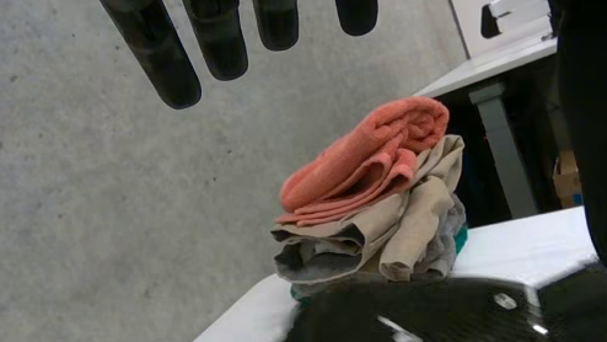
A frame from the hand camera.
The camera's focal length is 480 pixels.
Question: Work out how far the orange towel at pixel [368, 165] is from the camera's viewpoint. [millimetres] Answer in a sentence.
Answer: The estimated depth of the orange towel at pixel [368, 165] from the camera is 538 millimetres.

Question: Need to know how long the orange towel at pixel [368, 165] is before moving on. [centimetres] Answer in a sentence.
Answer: At its longest, the orange towel at pixel [368, 165] measures roughly 23.1 centimetres.

